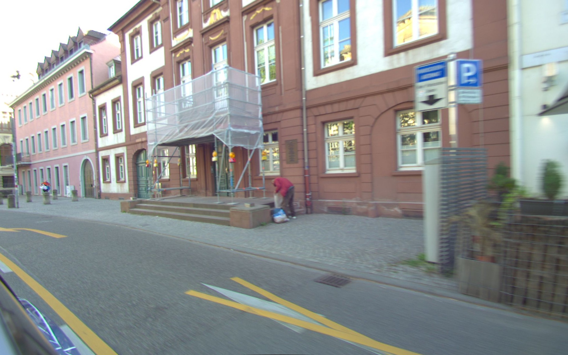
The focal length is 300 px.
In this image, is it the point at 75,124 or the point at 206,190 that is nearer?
the point at 206,190

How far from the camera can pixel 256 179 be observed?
11.5 m

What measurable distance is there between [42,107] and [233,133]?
100ft

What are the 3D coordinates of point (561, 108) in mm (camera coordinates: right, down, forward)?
(5840, -1379, 6114)

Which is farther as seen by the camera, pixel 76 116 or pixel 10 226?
pixel 76 116

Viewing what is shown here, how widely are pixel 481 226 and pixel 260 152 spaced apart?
8572 millimetres

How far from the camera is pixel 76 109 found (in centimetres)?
2470

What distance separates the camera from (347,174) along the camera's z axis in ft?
30.2

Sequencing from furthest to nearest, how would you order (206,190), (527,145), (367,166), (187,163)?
(187,163), (206,190), (367,166), (527,145)

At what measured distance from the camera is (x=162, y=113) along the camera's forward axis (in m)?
12.3

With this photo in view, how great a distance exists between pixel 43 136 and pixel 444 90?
123 feet

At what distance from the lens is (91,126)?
23.0 m

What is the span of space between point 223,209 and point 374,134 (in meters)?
5.28

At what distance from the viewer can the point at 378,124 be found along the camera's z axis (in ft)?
28.2

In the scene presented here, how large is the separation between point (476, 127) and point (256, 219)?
234 inches

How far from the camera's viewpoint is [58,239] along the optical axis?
8068 millimetres

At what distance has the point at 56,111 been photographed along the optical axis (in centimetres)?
2770

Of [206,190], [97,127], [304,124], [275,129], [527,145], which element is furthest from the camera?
[97,127]

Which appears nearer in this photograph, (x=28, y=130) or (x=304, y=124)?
(x=304, y=124)

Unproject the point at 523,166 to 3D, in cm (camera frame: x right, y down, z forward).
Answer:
(533, -20, 645)

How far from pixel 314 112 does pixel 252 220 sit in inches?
165

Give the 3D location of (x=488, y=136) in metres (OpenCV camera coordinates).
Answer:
(4.89, -0.91, 6.92)

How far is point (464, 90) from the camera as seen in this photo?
455cm
